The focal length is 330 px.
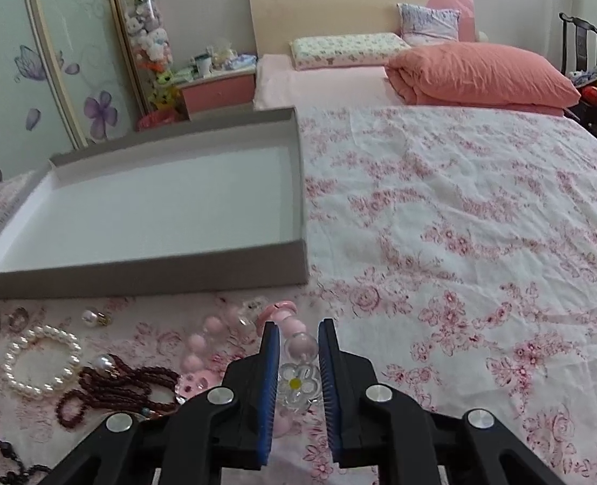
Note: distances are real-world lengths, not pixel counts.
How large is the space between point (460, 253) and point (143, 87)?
232.4 centimetres

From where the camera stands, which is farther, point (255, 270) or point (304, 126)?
point (304, 126)

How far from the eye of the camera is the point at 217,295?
0.197m

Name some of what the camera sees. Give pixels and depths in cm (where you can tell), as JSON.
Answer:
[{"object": "clear flower charm", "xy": [297, 386]}, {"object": "flowered pillow", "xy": [346, 47], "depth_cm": 155.2}, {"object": "pink nightstand", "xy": [219, 90], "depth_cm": 176.4}, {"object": "pink charm bracelet", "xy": [203, 345]}, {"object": "folded coral quilt", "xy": [478, 77], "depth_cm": 89.4}]

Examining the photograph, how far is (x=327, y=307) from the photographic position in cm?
18.3

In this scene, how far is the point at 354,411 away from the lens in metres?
0.069

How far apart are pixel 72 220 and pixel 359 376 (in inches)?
12.65

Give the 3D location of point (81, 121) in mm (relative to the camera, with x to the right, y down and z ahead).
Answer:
(-1110, -624, 1363)

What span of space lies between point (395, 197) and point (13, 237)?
0.394m

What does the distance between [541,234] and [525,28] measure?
9.006 ft

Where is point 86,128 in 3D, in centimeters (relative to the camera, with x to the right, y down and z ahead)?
(-110.8, -59.8, 140.8)

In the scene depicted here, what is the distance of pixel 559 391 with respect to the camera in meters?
0.120

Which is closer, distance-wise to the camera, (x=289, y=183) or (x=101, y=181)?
(x=289, y=183)

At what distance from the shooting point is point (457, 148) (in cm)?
30.3

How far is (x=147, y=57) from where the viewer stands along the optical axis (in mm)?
1689

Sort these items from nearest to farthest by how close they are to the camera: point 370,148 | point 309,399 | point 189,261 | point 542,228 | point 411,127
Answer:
1. point 309,399
2. point 189,261
3. point 542,228
4. point 370,148
5. point 411,127

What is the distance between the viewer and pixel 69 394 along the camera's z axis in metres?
0.148

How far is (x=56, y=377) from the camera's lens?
0.151m
